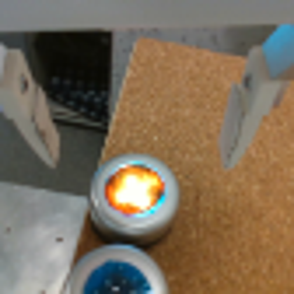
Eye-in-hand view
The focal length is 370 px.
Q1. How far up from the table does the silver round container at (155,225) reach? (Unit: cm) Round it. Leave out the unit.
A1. 4

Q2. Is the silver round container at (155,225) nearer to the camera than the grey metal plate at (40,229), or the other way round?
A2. silver round container

